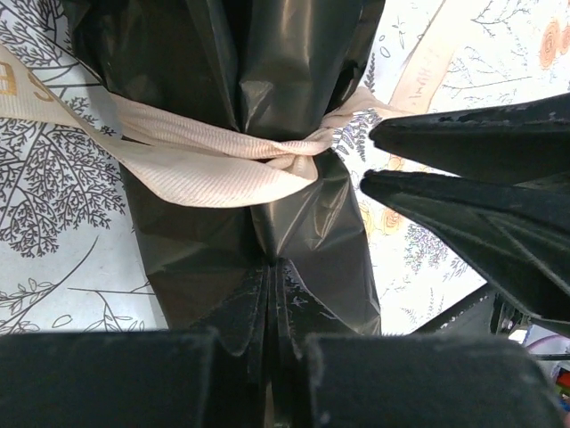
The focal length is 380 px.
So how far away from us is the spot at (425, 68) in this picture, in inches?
The depth is 9.8 in.
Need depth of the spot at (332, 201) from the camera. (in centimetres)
The depth is 13.9 cm.
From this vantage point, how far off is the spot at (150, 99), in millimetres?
Maybe 107 mm.
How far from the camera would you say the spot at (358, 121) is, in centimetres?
Estimated at 22.1 cm.
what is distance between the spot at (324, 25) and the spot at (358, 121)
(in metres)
My estimate is 0.130 m.
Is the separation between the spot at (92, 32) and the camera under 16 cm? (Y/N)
Y
